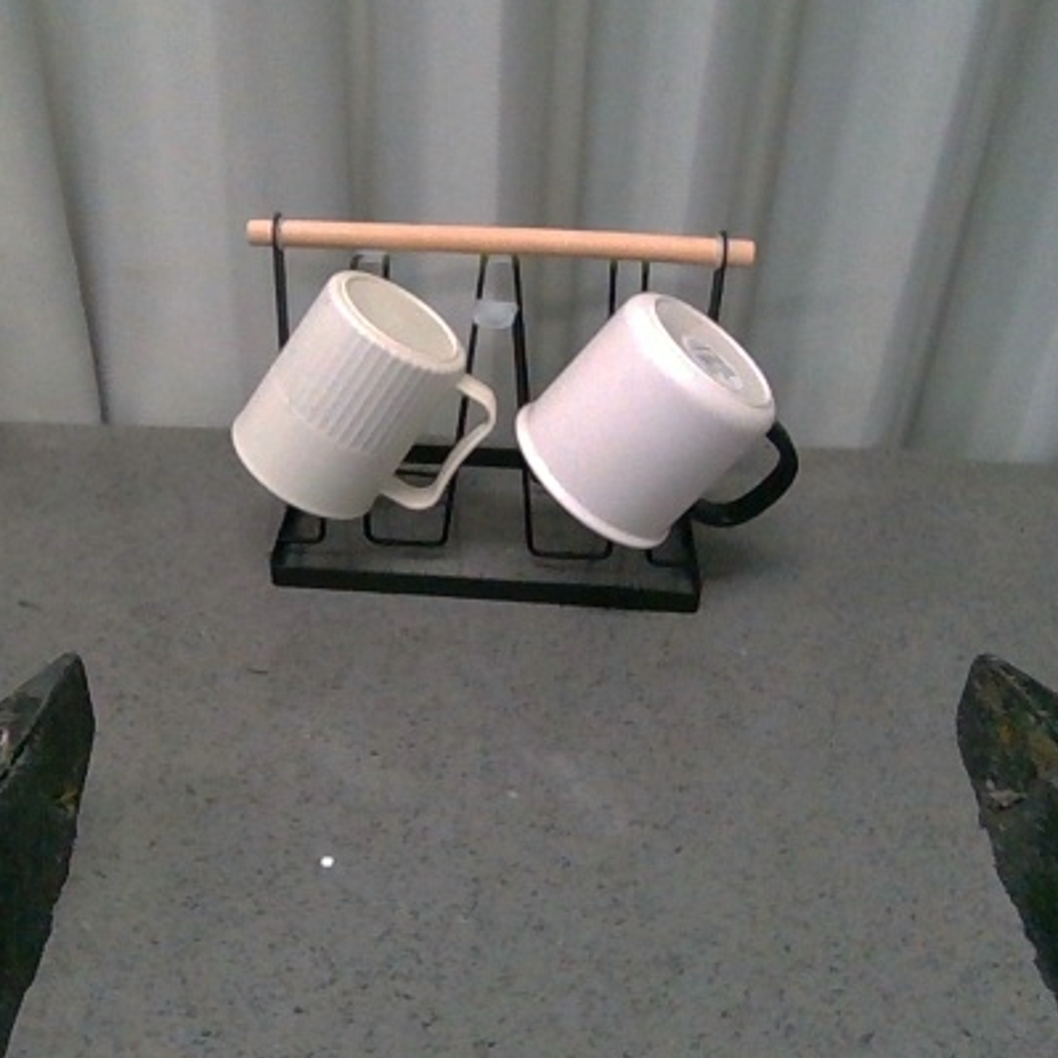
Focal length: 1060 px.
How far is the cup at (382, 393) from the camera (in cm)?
51.0
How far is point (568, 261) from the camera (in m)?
0.56
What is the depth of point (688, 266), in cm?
54.3
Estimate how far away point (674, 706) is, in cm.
48.6
